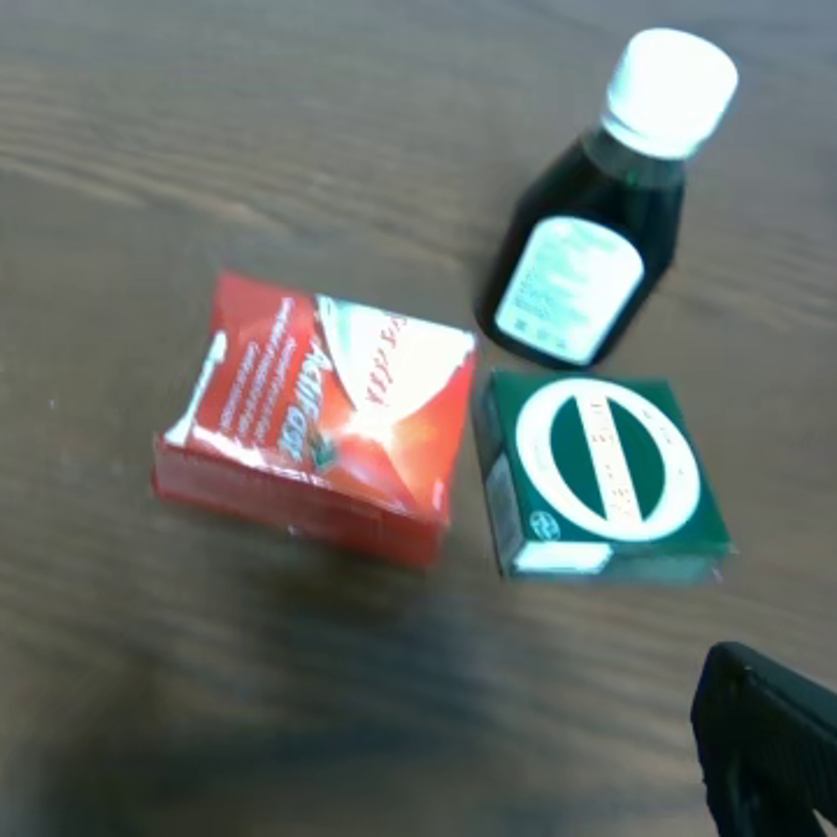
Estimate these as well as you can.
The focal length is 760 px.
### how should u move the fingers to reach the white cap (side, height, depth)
right 9.4 centimetres, up 6.5 centimetres, forward 14.7 centimetres

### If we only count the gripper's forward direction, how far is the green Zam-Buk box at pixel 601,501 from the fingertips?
11.6 centimetres

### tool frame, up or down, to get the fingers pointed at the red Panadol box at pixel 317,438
down

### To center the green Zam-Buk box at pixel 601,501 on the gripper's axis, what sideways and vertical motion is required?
right 8.3 centimetres, down 4.6 centimetres

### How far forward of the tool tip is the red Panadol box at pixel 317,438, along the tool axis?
11.8 centimetres

